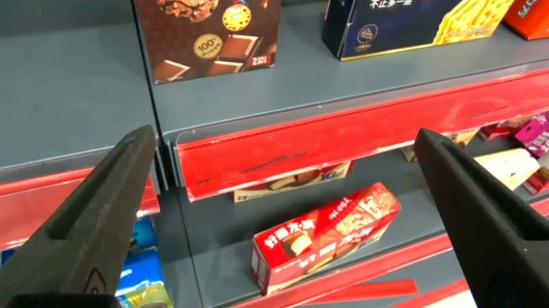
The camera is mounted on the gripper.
> I'd like to know which is nearer the camera: pixel (284,110) or pixel (374,217). Answer in JSON.
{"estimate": "pixel (284,110)"}
> I'd like to know which is nearer the camera: the red strip at (368,128) or the red snack box at (327,236). Answer in JSON.
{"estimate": "red strip"}
> I'd like to know which is nearer the camera: pixel (54,0) or pixel (32,176). Answer in JSON.
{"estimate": "pixel (32,176)"}
> I'd like to know which is nearer the camera: pixel (86,49) or pixel (46,160). Answer in JSON.
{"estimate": "pixel (46,160)"}
> what depth is pixel (67,14) at
(in meters) Answer in JSON.
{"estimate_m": 0.255}
> Straight-line distance, the red strip at (368,128) to the red snack box at (327,236), in meters? Answer in JSON.
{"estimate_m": 0.286}
> What's the length of the vector from pixel (46,160) to pixel (54,0), in meters? Answer in JSON.
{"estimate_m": 0.164}
